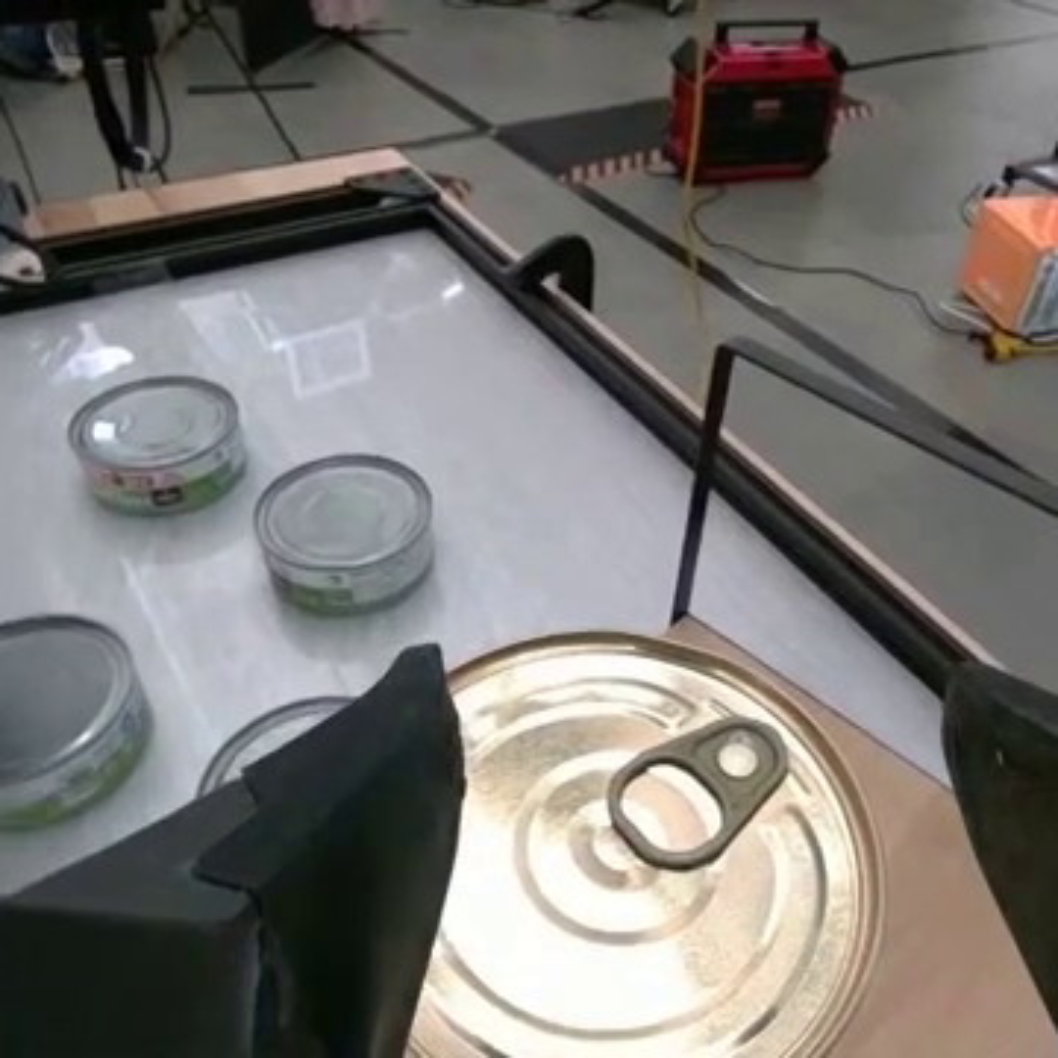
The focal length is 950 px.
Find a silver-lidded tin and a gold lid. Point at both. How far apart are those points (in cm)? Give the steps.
Silver-lidded tin: at (157, 442), depth ≈ 49.5 cm
Gold lid: at (621, 956), depth ≈ 13.5 cm
Offset in the image plane ≈ 26.7 cm
Depth offset = 49.5 - 13.5 = 36.0 cm
Straight-line distance = sqrt(offset in the image plane^2 + depth offset^2) = sqrt(26.7^2 + 36.0^2) = 44.8 cm
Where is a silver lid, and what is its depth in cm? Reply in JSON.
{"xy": [39, 695], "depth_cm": 37.5}
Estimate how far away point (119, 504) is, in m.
0.491
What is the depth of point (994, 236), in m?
2.379
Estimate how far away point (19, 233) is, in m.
0.668
